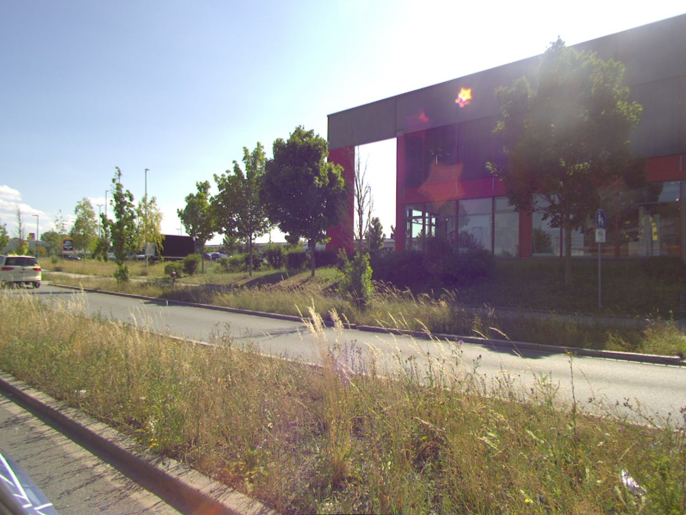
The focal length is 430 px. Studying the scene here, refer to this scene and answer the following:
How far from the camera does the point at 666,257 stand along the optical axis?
57.8ft

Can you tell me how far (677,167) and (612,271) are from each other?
5.75 meters

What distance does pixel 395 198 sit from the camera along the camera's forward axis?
2849 centimetres

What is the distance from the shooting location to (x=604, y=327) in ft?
32.1

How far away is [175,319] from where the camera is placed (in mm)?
12113

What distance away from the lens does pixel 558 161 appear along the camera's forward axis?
50.0ft

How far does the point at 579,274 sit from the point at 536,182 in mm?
4175

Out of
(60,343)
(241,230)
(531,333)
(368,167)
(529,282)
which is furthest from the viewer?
(241,230)

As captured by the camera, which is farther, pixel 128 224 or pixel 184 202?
pixel 184 202

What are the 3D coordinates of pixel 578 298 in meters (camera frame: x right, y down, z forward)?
(8.13, 1.36, 14.68)

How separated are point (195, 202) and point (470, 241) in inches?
706

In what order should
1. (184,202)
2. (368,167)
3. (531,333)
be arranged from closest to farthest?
(531,333), (368,167), (184,202)

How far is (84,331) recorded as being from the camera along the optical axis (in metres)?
6.90

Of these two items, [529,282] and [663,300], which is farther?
[529,282]

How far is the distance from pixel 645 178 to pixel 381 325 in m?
11.0

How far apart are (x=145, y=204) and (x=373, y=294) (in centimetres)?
2954

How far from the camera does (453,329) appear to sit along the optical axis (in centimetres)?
967

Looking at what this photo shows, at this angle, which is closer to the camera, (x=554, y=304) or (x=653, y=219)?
(x=554, y=304)

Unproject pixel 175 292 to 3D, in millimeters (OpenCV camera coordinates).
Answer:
(-6905, 1395, 17697)

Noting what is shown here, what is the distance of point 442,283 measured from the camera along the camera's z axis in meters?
18.2

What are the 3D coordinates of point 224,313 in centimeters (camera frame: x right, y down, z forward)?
(-381, 177, 1381)

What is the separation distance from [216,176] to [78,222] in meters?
26.3

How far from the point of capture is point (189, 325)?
10977 millimetres
